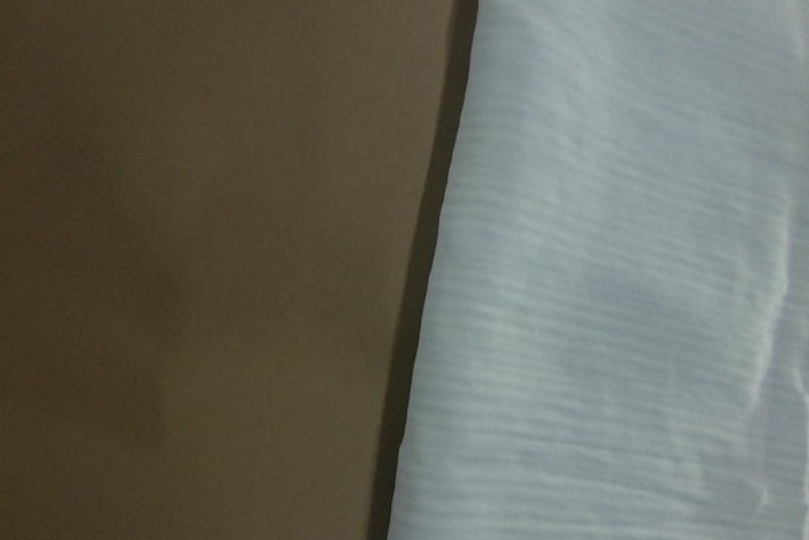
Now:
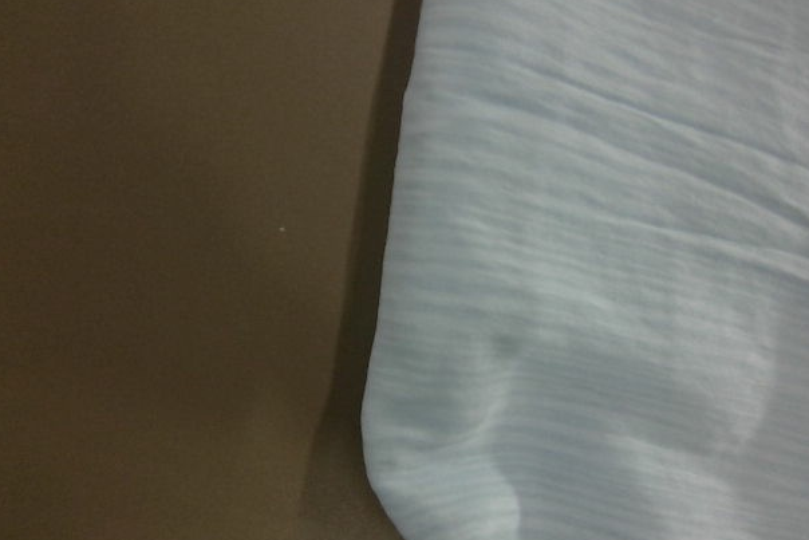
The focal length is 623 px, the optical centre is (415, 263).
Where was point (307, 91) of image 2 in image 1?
[327, 455]
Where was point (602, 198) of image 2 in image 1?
[541, 511]
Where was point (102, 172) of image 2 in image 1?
[178, 534]
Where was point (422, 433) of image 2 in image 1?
out of view
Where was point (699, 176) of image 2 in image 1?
[611, 484]
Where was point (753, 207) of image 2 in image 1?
[651, 500]
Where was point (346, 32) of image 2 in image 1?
[355, 408]
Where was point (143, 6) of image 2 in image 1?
[211, 409]
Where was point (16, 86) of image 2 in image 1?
[117, 478]
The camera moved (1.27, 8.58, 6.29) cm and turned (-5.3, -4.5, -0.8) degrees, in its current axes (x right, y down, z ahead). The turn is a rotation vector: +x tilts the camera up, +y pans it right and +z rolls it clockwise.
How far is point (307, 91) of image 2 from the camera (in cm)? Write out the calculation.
In image 1: (327, 455)
Lens distortion: small
Corrected for the turn = (327, 455) rotated by (5.3, 4.5, 0.8) degrees = (376, 391)
Disparity in y = 391 − 91 = 300 px
Pixels from centre = 391 − 263 = 128 px
Depth = (focal length × move down − pixels from centre × move ahead) ÷ disparity = (623 × 8.58 − 128 × 6.29) ÷ 300 = (5345.34 − 805.12) ÷ 300 = 4540.22 ÷ 300 = 15.1 cm
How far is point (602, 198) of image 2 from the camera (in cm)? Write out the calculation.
In image 1: (541, 511)
Lens distortion: small
Corrected for the turn = (541, 511) rotated by (5.3, 4.5, 0.8) degrees = (585, 452)
Disparity in y = 452 − 198 = 254 px
Pixels from centre = 452 − 263 = 189 px
Depth = (focal length × move down − pixels from centre × move ahead) ÷ disparity = (623 × 8.58 − 189 × 6.29) ÷ 254 = (5345.34 − 1188.81) ÷ 254 = 4156.53 ÷ 254 = 16.4 cm
